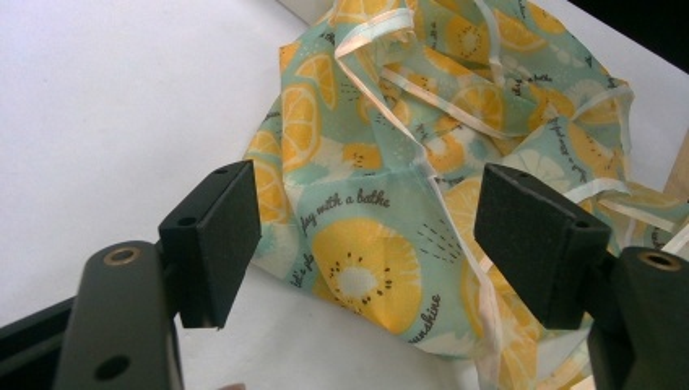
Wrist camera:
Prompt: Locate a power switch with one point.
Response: The camera can't see the power switch from here.

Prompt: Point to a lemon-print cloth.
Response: (390,202)

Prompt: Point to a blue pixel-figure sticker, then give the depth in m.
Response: I don't see the blue pixel-figure sticker anywhere in the frame.

